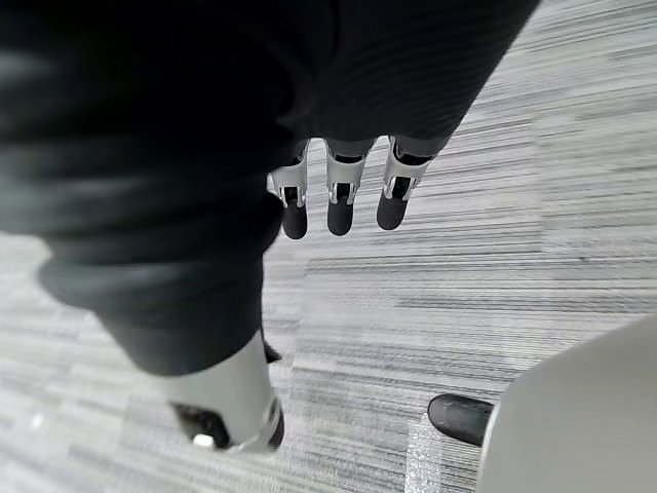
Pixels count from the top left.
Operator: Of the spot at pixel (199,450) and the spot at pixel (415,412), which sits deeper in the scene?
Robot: the spot at pixel (199,450)
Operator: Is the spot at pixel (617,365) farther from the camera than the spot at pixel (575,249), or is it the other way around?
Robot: the spot at pixel (575,249)
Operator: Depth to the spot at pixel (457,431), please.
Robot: approx. 49.9 cm
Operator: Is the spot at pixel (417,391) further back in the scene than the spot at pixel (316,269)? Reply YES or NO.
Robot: NO
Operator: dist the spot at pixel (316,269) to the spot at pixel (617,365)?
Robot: approx. 55.4 cm
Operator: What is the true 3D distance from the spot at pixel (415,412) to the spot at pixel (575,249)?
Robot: approx. 39.3 cm
